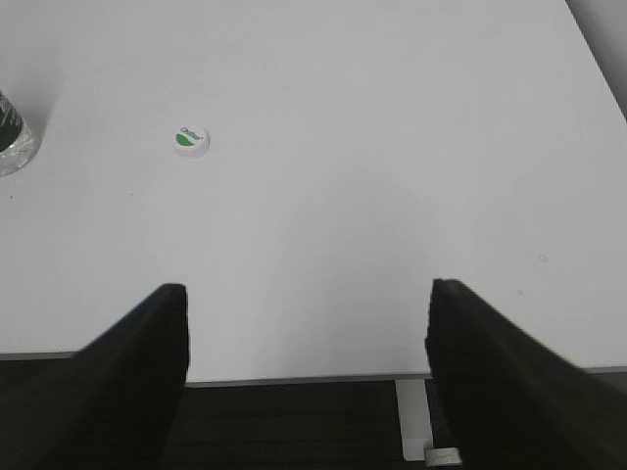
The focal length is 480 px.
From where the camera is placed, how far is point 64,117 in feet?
1.511

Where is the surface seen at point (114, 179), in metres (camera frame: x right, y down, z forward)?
(-0.177, -0.033, 0.425)

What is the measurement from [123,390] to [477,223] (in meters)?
0.364

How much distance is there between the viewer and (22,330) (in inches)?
13.96

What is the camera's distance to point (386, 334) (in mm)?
355

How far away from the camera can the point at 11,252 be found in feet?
1.270

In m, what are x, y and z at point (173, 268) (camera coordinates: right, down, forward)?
(-0.112, 0.041, 0.381)

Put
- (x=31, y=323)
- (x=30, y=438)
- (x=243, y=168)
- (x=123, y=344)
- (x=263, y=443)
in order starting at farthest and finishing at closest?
(x=263, y=443)
(x=243, y=168)
(x=31, y=323)
(x=123, y=344)
(x=30, y=438)

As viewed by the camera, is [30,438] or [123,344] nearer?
[30,438]

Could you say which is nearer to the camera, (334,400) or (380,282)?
(380,282)

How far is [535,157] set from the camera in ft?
1.444

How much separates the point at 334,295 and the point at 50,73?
0.369 metres

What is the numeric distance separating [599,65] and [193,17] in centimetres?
45.0

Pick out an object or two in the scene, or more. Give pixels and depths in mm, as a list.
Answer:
- leg [415,421]: 1001 mm

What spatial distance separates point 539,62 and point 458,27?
0.093 m

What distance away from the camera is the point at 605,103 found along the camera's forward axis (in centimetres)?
47.5

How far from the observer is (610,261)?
1.271 feet

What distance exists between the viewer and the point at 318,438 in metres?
1.010
